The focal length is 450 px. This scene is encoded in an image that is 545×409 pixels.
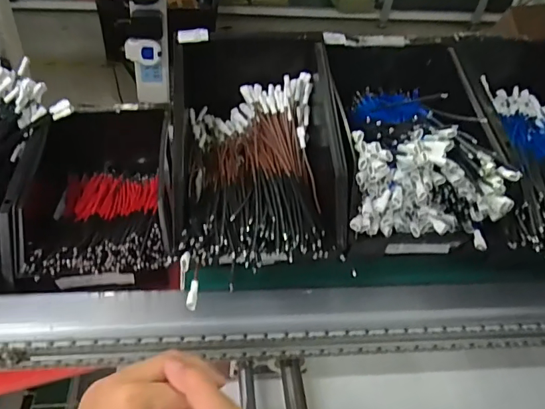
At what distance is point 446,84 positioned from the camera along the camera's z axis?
20.52 inches

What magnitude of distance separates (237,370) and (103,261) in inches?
7.05

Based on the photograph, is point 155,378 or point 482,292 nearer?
point 155,378

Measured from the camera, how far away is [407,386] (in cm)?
51.3

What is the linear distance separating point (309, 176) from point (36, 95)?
0.357 metres

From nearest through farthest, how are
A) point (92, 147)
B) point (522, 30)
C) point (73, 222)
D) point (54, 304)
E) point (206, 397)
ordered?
point (206, 397) → point (54, 304) → point (73, 222) → point (92, 147) → point (522, 30)

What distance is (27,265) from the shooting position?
1.457ft

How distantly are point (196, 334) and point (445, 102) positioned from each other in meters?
0.367

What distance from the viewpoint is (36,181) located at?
501 mm

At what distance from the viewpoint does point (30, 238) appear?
18.22 inches

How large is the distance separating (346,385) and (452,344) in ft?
0.429

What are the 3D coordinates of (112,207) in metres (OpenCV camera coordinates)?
(-0.201, 0.004, 0.554)

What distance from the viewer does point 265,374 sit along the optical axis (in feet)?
1.640

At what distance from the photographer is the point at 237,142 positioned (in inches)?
19.97

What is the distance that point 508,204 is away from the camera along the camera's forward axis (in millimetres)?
411

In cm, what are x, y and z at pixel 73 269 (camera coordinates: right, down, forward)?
(-20.2, 6.6, 44.6)

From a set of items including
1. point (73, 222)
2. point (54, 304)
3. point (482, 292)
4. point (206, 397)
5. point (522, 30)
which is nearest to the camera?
point (206, 397)

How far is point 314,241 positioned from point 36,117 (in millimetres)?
403

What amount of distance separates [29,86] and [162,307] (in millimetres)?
339

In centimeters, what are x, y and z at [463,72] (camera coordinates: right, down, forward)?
(20.7, -14.4, 50.7)

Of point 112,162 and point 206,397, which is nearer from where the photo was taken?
point 206,397

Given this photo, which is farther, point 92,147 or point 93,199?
point 92,147

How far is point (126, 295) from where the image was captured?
42.3 cm
